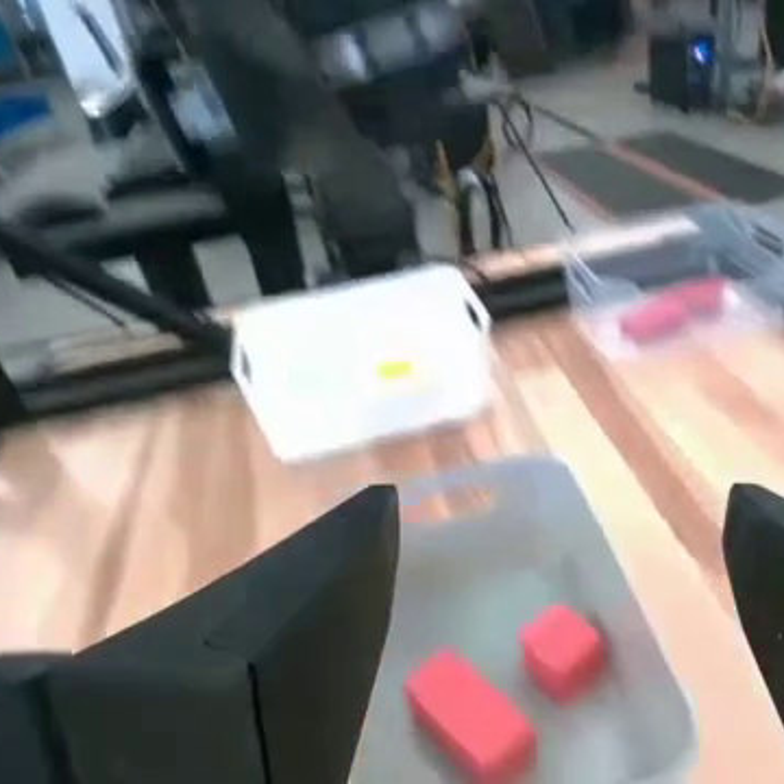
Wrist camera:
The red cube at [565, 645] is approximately 3.8 cm in width.
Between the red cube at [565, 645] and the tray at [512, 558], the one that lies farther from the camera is the tray.
